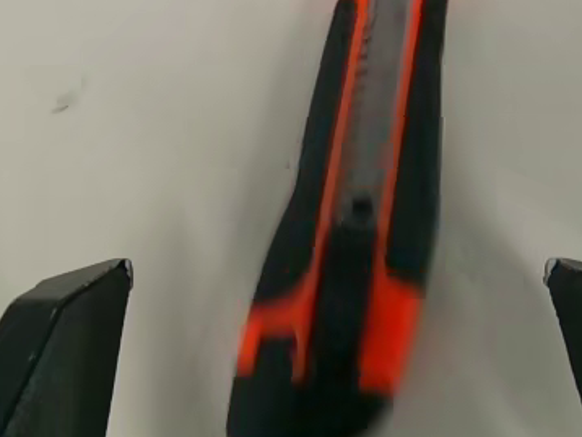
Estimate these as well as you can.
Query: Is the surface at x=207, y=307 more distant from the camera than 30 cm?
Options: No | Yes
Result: No
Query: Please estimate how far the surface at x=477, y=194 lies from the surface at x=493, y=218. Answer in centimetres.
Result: 0.7 cm
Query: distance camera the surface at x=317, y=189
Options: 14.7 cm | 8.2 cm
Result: 14.7 cm
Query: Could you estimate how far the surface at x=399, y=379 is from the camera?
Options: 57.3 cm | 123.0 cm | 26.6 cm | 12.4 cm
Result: 12.4 cm
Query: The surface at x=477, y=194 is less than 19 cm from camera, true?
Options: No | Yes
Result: Yes
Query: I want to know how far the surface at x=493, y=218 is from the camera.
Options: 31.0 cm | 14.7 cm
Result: 14.7 cm
